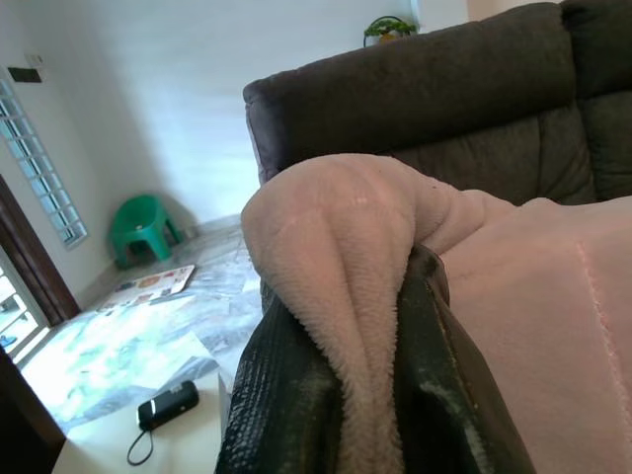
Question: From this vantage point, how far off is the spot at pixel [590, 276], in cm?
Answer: 8.8 cm

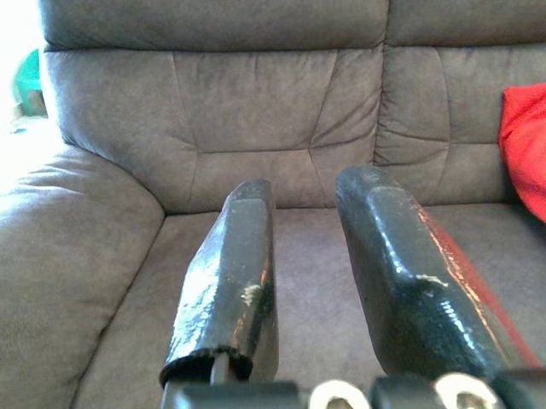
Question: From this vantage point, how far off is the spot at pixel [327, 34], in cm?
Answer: 64.4 cm

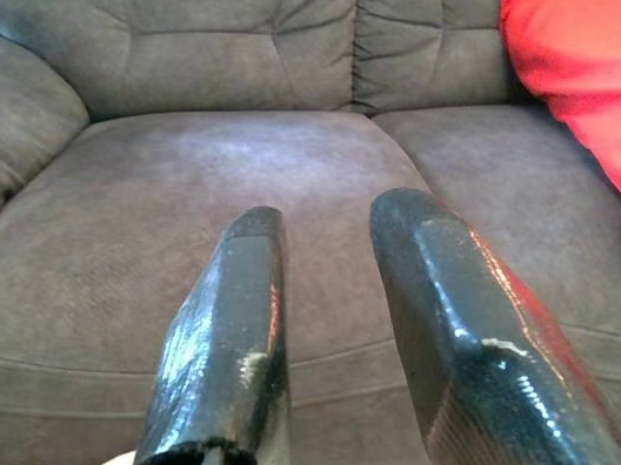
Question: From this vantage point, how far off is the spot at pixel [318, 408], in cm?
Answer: 41.3 cm

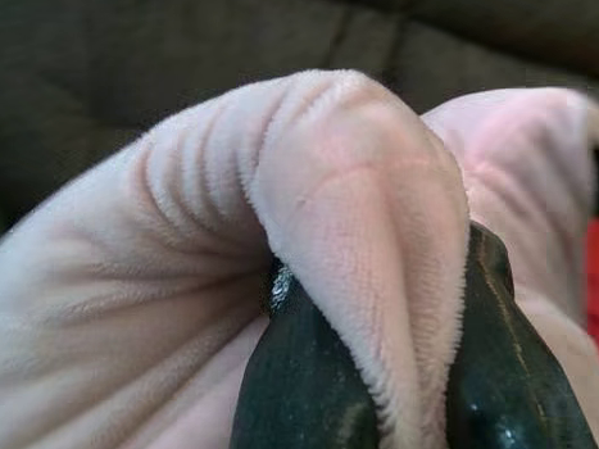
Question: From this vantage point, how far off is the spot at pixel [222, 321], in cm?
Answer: 9.5 cm

